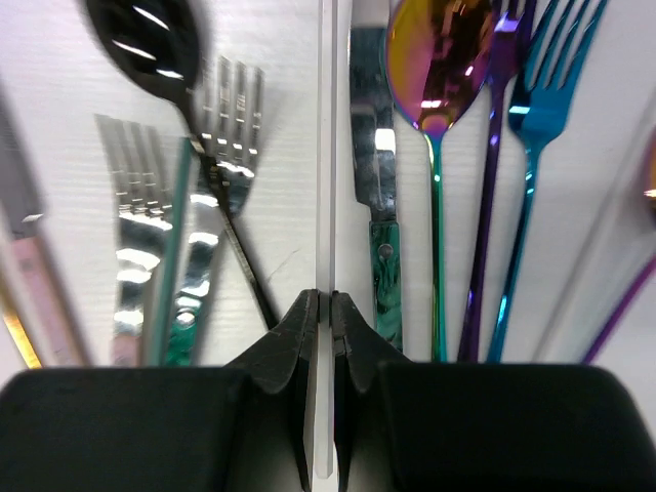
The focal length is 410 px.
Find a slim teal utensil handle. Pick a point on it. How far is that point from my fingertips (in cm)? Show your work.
Where the fingertips would meet: at (324, 301), depth ≈ 14.9 cm
Slim teal utensil handle: at (383, 233), depth ≈ 17.0 cm
Ahead = object depth - fingertip depth = 17.0 - 14.9 = 2.1 cm
Right of the fingertips ≈ 2.5 cm
Down from the fingertips ≈ -2.5 cm
Total distance = √(ahead² + right² + down²) = √(2.1² + 2.5² + (-2.5)²) = 4.1 cm
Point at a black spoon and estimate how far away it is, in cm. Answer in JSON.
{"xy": [149, 36], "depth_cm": 14.3}
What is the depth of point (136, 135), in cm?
16.8
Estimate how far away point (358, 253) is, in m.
0.18
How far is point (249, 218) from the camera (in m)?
0.17
